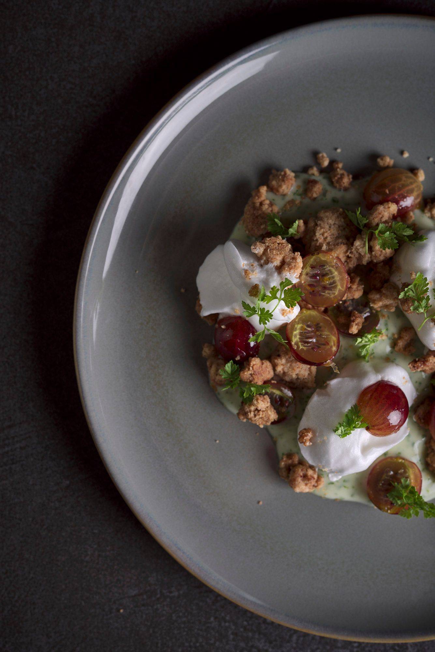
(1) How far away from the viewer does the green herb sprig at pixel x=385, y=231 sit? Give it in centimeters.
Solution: 20.0 cm
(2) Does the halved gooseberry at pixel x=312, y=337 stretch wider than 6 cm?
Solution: no
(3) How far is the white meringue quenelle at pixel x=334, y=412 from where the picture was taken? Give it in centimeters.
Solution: 20.5 cm
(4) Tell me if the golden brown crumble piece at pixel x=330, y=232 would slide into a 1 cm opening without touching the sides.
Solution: no
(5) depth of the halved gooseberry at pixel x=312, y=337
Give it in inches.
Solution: 7.9 in
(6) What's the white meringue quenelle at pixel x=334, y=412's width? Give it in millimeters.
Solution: 39 mm
